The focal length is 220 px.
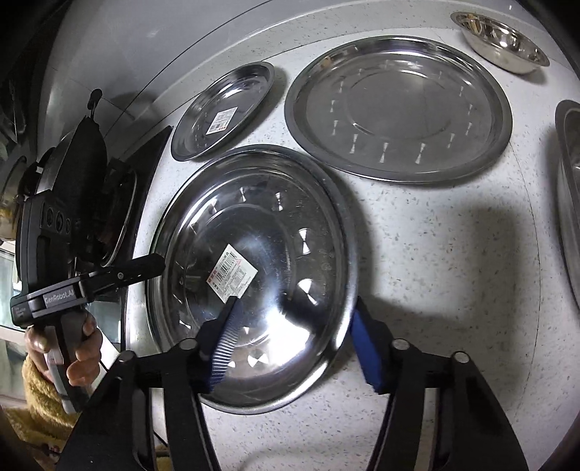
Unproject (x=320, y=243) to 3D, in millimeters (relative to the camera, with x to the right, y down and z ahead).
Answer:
(20, -1, 148)

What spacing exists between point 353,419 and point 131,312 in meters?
0.289

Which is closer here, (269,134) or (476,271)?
(476,271)

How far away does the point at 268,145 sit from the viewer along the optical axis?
0.174m

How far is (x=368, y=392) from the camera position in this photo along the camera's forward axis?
0.363 feet

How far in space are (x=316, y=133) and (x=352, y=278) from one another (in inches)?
5.00

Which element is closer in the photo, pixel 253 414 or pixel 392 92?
pixel 253 414

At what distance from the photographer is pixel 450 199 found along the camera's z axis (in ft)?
0.383

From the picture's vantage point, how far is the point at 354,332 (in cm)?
10.1

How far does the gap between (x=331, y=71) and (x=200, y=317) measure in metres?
0.280

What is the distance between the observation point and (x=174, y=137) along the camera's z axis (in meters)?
0.258

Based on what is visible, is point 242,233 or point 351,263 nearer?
point 351,263

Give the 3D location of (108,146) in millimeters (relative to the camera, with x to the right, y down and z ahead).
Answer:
(-486, -262, 408)

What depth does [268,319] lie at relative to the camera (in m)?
0.151

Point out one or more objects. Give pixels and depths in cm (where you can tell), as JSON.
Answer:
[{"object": "barcode sticker", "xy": [233, 273], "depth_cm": 17.4}, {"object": "small bowl", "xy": [504, 44]}, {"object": "wok", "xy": [87, 163]}, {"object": "smaller stickered plate", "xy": [221, 112], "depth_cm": 25.2}, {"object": "big steel bowl", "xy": [569, 203]}]

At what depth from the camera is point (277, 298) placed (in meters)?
0.152

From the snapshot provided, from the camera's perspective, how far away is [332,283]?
0.134 meters

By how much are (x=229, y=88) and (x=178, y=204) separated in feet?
0.627
